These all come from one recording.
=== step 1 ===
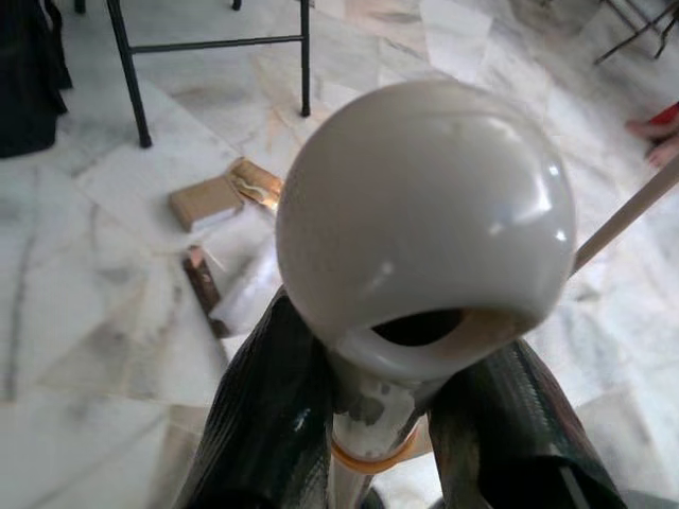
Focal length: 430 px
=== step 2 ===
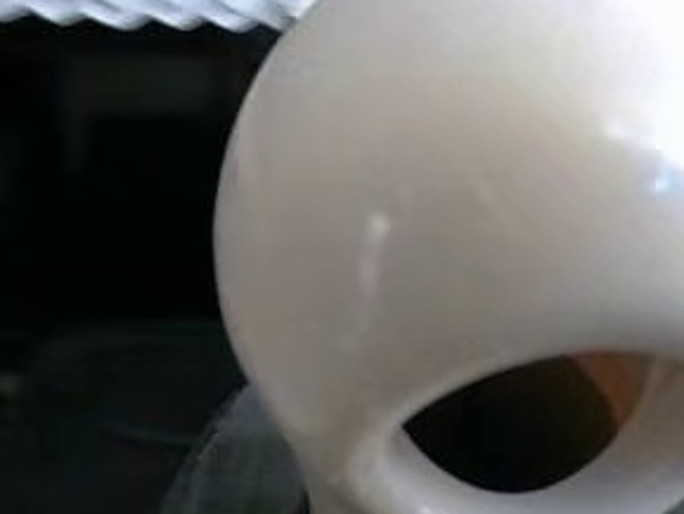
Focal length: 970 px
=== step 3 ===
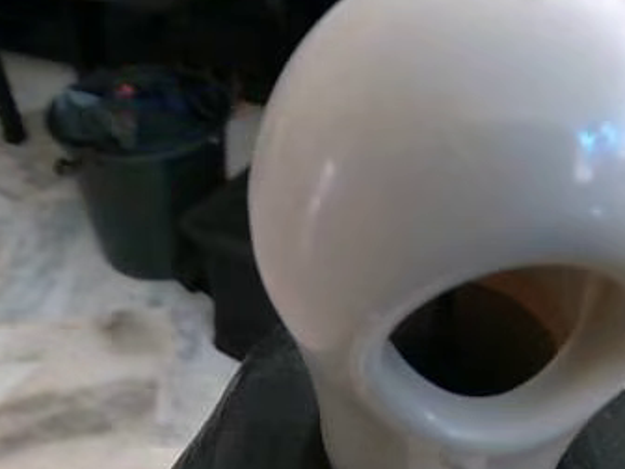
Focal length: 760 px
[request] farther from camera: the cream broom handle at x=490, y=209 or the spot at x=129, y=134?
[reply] spot at x=129, y=134
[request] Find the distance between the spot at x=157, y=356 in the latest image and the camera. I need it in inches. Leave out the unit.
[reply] 44.6
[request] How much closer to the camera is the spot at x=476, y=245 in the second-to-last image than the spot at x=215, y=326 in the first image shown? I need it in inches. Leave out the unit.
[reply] 28.6
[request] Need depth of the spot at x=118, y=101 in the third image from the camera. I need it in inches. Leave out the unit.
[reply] 46.0
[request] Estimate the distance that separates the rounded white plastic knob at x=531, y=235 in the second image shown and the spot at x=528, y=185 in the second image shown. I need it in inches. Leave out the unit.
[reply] 0.1
